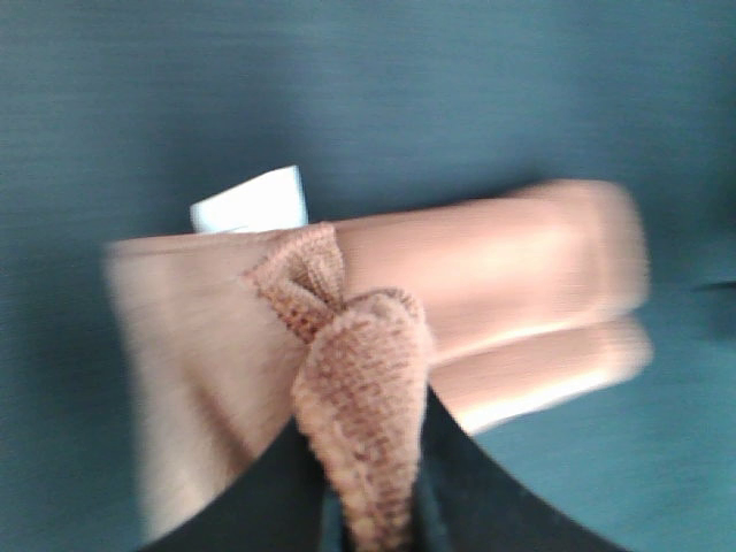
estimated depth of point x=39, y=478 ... 18.5 cm
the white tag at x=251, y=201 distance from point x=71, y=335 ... 7.5 cm
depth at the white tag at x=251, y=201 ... 21.3 cm
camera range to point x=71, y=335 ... 18.9 cm
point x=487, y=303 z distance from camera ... 21.1 cm
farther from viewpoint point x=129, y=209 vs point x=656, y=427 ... point x=656, y=427
